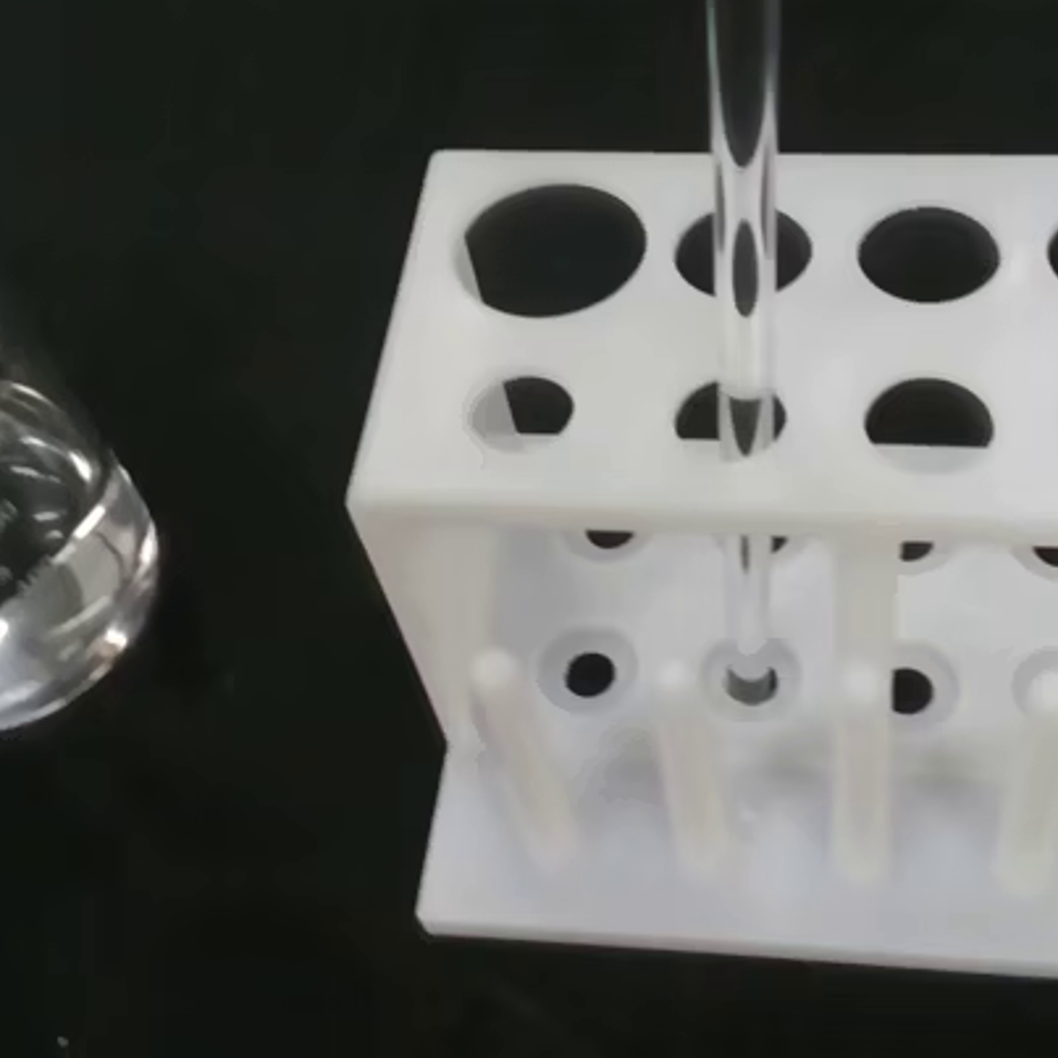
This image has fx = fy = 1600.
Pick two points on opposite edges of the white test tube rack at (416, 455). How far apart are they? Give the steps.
True size ~ 13.3 cm
Opposite edges: (919, 967), (923, 155)
Apparent size = sqrt((923 - 919)**2 + (967 - 155)**2) = 812 px
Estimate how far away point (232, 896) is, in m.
0.28
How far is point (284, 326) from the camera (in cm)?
36.3
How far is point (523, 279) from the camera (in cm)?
25.7
